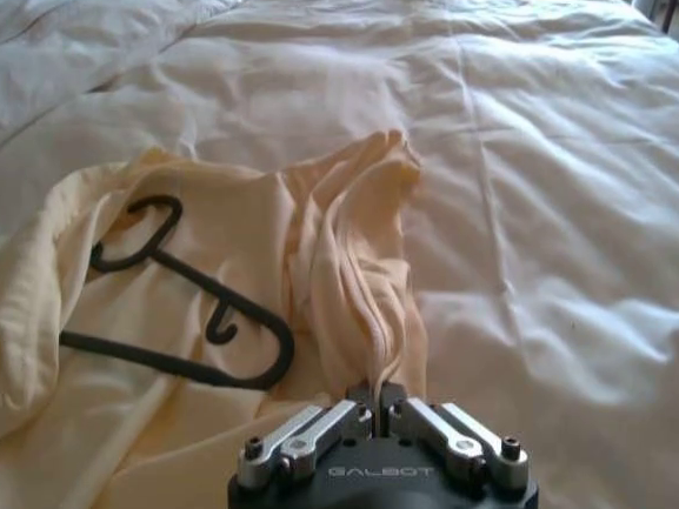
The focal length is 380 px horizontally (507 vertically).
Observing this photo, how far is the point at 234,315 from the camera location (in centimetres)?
29.0

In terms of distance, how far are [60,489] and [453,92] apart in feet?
1.810

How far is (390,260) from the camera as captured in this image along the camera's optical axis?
32.9 centimetres

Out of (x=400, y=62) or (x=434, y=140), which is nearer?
(x=434, y=140)

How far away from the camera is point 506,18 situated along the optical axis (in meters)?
0.850

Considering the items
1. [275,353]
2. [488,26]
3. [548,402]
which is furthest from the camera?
[488,26]

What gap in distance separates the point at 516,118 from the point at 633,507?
38.4 centimetres

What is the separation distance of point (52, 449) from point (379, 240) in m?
0.262

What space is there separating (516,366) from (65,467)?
288 millimetres

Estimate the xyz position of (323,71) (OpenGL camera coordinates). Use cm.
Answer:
(-2.7, 23.2, -65.0)

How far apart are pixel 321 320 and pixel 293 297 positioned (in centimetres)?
3.9

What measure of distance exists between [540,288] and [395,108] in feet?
1.009

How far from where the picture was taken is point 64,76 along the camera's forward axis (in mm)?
637

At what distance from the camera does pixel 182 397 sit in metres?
0.244

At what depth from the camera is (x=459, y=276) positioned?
317 millimetres

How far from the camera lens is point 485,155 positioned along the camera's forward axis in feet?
1.418

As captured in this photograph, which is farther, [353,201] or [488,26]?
[488,26]

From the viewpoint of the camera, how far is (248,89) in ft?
2.046

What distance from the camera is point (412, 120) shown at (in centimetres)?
51.3

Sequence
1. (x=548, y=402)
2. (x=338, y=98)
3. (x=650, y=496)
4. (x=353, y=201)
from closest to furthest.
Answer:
(x=650, y=496)
(x=548, y=402)
(x=353, y=201)
(x=338, y=98)

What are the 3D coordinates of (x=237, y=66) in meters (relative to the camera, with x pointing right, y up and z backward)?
(-0.183, 0.253, -0.696)

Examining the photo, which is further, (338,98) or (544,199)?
(338,98)

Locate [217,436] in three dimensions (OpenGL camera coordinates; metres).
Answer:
(-0.071, -0.080, -0.221)
